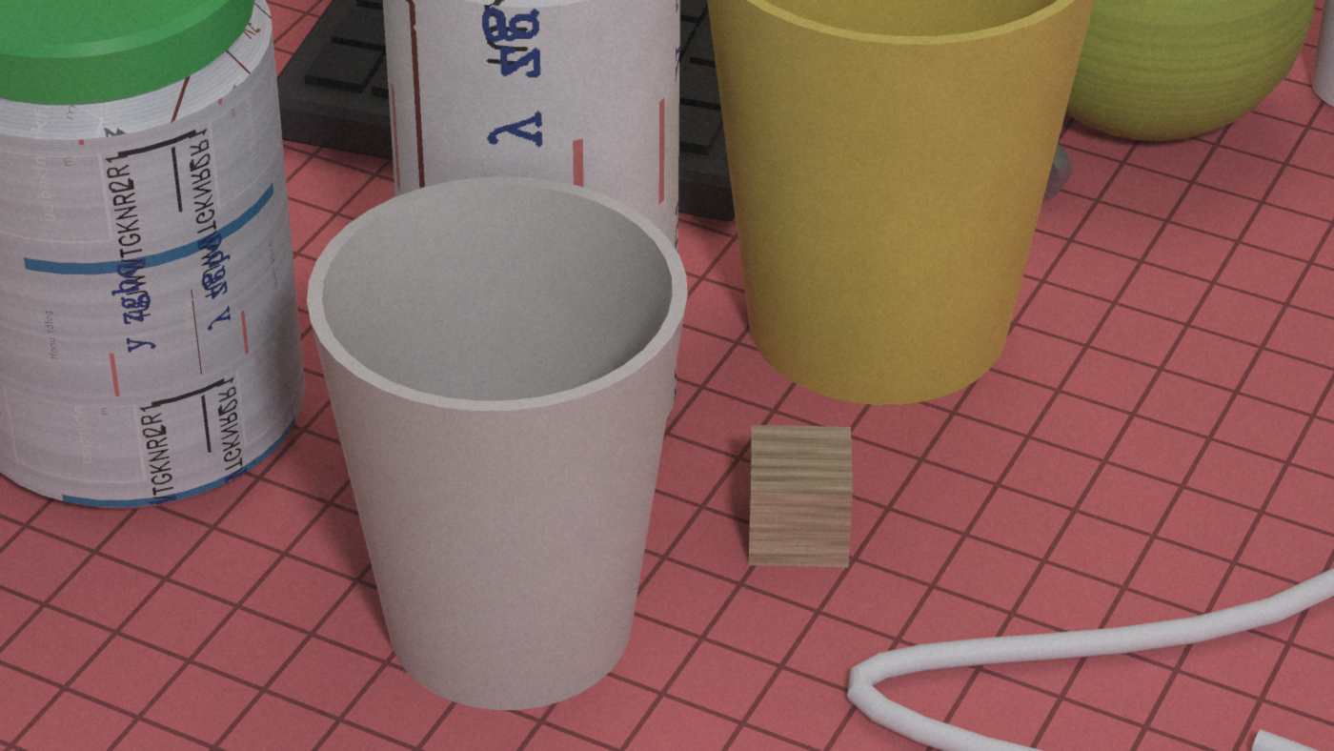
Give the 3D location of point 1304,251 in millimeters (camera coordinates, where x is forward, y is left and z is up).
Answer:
(778, -162, 32)

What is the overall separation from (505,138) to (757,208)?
85mm

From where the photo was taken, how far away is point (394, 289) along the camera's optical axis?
0.642m

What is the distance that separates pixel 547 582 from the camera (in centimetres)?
62.3

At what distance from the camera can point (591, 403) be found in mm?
590

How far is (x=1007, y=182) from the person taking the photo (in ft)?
2.260

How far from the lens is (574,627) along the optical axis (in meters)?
0.638

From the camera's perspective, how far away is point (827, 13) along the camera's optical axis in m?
0.738

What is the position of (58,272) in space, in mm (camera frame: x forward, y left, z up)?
(649, 129, 22)

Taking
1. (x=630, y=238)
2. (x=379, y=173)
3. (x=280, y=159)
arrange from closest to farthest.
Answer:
(x=630, y=238), (x=280, y=159), (x=379, y=173)

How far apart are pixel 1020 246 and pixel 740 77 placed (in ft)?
0.268

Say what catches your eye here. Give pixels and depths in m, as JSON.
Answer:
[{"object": "block", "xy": [800, 496], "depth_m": 0.673}]

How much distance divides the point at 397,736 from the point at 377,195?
193 millimetres

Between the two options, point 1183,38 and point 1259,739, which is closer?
point 1259,739

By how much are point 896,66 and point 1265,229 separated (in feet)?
0.560

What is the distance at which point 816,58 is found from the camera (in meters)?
0.658

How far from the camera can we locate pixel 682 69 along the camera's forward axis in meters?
0.815

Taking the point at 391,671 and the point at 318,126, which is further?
the point at 318,126
